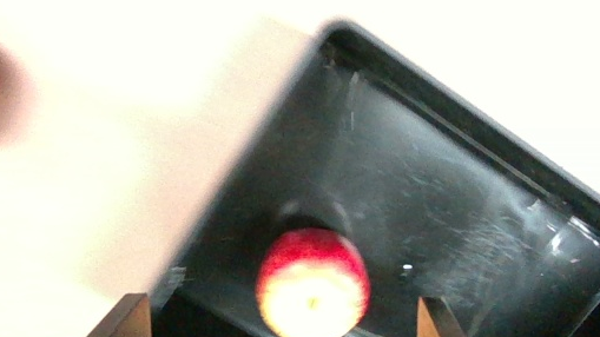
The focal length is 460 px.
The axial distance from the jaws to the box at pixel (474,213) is 183 mm.
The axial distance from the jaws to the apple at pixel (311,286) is 119 mm.
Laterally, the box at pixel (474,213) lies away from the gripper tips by 133 mm right.
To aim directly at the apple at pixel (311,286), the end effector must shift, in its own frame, down.
